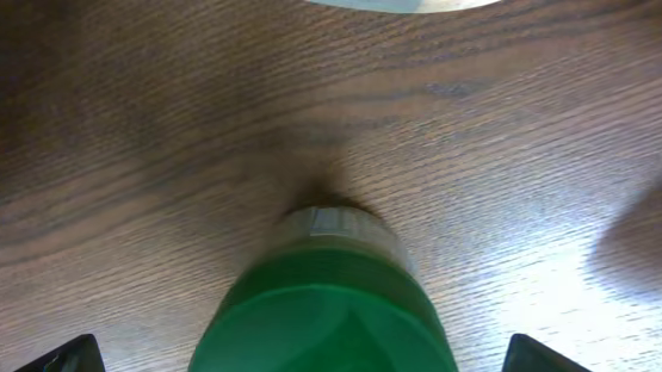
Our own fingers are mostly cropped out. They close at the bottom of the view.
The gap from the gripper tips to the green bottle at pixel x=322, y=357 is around 11 millimeters.
